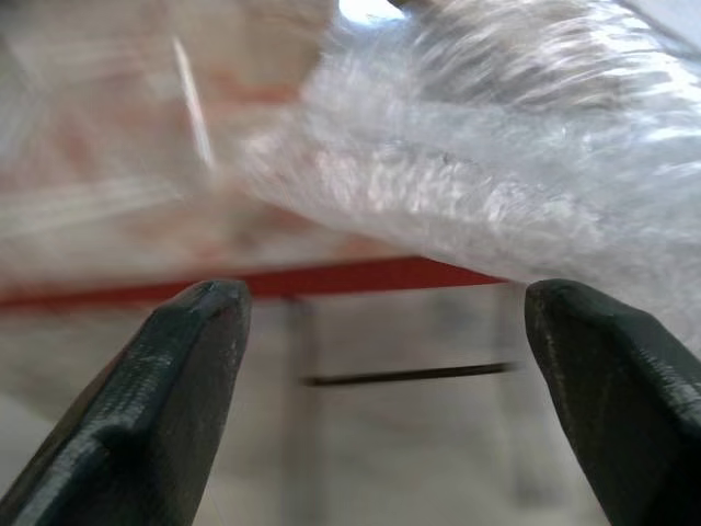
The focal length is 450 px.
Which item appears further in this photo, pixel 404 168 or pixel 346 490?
pixel 346 490

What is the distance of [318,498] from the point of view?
2.625 ft

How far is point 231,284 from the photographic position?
0.088m

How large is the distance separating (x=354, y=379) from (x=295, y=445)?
0.563ft

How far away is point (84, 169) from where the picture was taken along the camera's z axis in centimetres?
19.8

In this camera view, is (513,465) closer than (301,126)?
No

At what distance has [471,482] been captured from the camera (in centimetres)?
80.9

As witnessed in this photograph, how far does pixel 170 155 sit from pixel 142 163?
0.013 m

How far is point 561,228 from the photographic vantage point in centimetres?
13.5

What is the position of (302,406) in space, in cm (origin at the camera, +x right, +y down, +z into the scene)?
(-10.4, 28.9, 91.0)

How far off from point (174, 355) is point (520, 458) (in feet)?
2.981

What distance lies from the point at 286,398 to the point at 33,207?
0.802 meters

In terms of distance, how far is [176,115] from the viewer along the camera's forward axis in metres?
0.235

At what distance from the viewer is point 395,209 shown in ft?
0.518

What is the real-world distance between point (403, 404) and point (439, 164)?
818 mm

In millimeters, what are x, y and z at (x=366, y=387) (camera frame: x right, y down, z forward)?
(27, 259, 938)

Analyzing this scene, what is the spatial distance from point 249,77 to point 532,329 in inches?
9.38

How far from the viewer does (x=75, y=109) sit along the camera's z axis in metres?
0.247

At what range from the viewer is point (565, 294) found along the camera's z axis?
0.085m

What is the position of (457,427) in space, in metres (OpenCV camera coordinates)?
(0.203, 0.320, 0.872)

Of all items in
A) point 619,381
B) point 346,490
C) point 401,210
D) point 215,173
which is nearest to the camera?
point 619,381

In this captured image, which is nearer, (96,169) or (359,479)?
(96,169)

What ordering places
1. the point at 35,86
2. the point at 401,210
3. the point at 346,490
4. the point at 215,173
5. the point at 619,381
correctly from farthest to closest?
the point at 346,490 → the point at 35,86 → the point at 215,173 → the point at 401,210 → the point at 619,381
